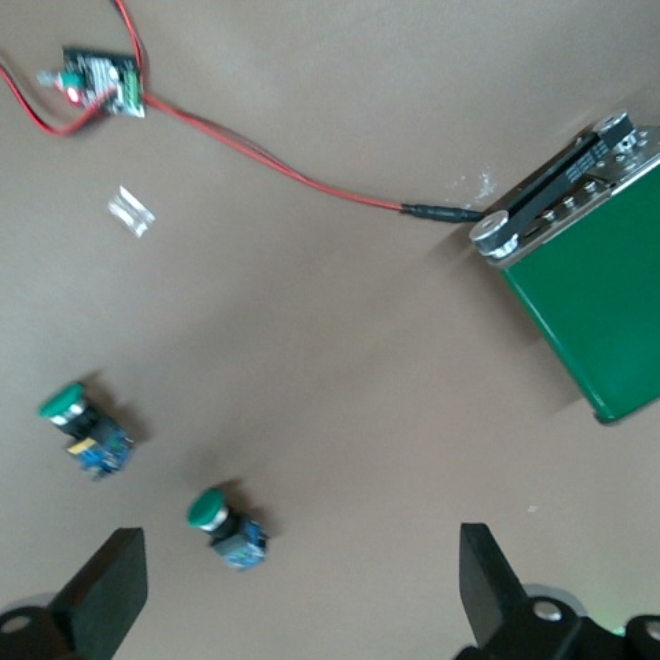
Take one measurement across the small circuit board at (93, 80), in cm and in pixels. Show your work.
Real size ≈ 6.8 cm
Edges: (40, 73), (141, 88)
Apparent size = √((141 - 40)² + (88 - 73)²) = 102 px
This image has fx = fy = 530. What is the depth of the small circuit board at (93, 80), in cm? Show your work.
Depth = focal length · real size / apparent size = 530 · 6.8 / 102 = 35.3 cm
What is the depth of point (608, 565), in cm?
53.5
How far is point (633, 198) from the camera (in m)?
0.320
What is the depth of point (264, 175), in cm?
37.8
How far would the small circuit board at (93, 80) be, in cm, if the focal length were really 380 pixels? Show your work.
Depth = focal length · real size / apparent size = 380 · 6.8 / 102 = 25.3 cm
